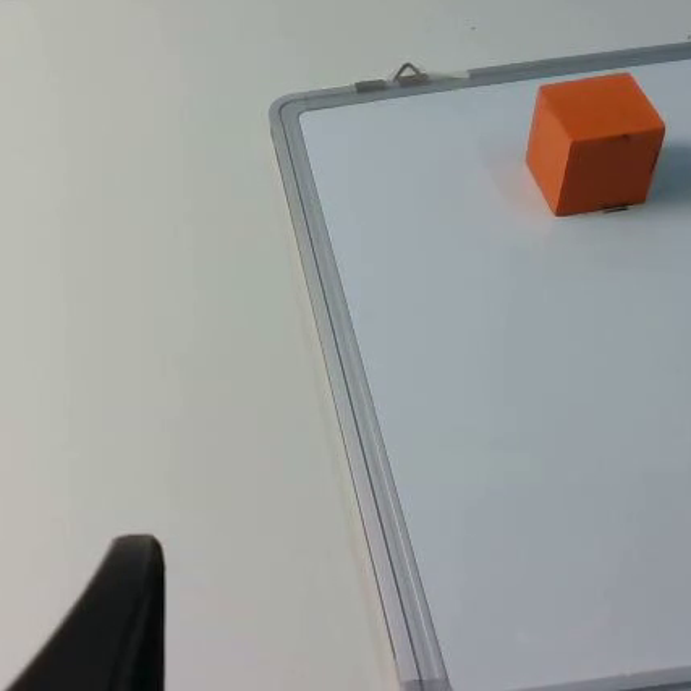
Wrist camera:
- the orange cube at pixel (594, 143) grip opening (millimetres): 73
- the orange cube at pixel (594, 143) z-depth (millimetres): 499
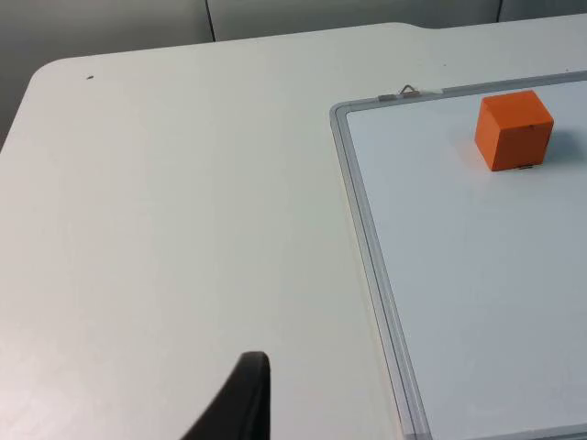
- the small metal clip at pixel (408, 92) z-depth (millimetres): 636
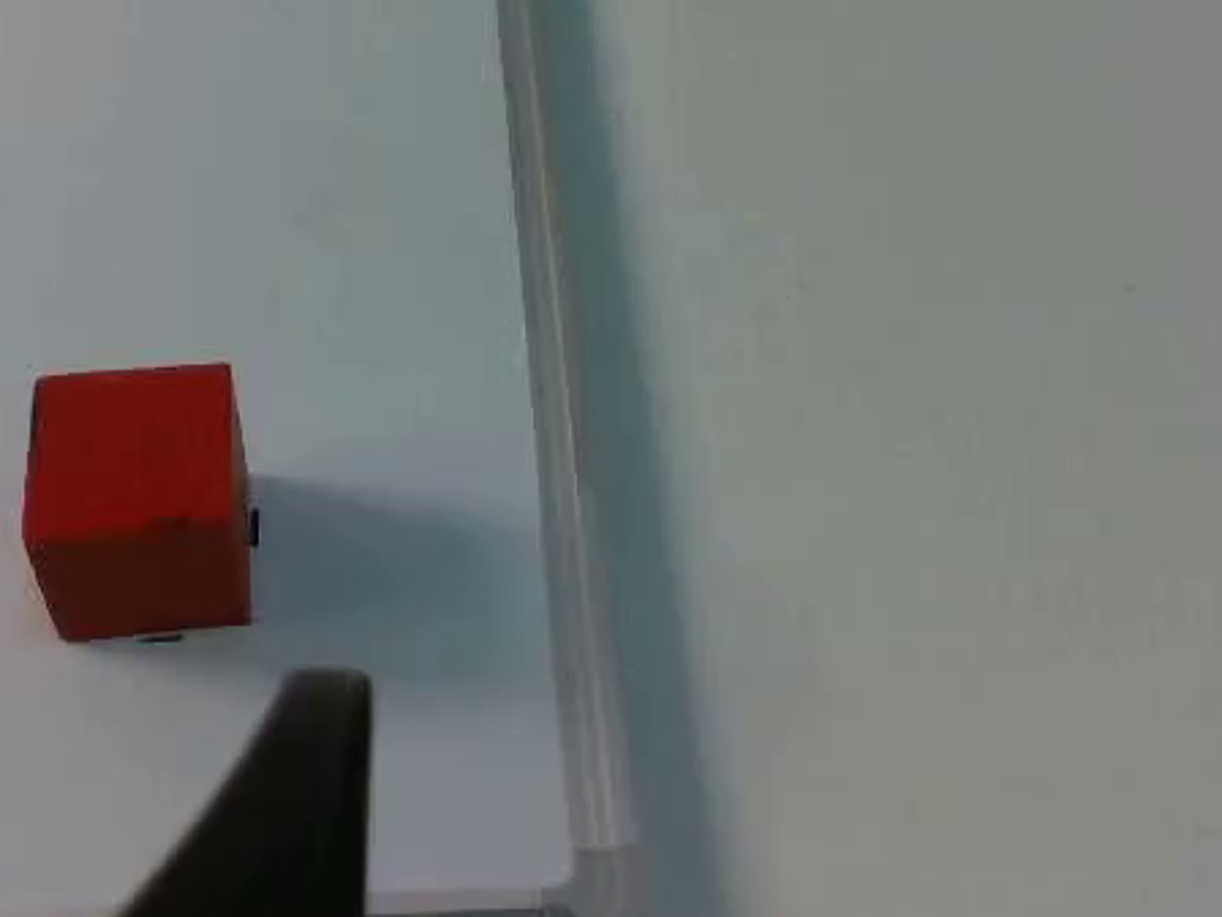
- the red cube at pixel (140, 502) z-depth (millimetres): 385
